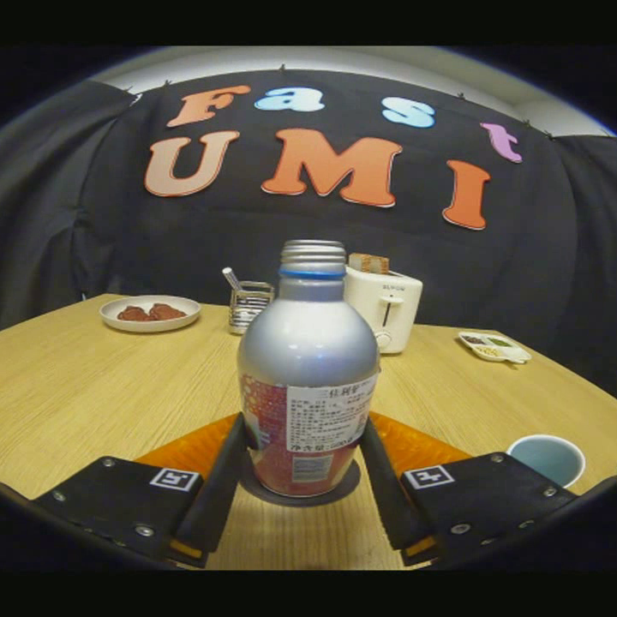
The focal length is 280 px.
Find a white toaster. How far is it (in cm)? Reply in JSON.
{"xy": [380, 294], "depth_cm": 40.3}
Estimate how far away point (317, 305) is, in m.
0.106
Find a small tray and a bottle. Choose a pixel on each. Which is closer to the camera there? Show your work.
Small tray: at (494, 348), depth ≈ 48.3 cm
Bottle: at (308, 350), depth ≈ 9.8 cm
Compare the depths: 9.8 < 48.3
Closer: bottle
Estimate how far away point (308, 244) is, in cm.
10.4
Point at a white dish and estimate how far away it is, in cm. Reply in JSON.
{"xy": [186, 305], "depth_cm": 58.3}
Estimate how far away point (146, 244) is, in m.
0.756
